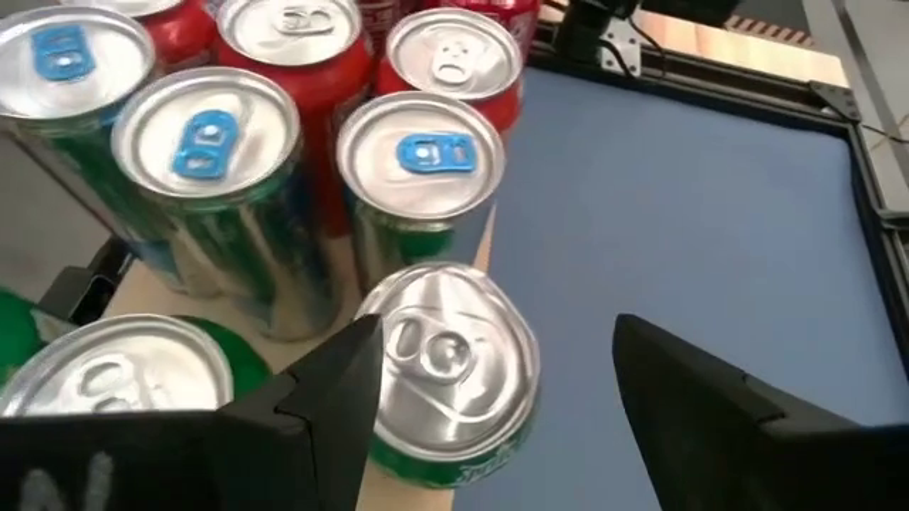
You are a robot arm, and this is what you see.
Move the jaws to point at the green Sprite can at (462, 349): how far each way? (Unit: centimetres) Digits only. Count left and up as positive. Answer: 1.0, -0.2
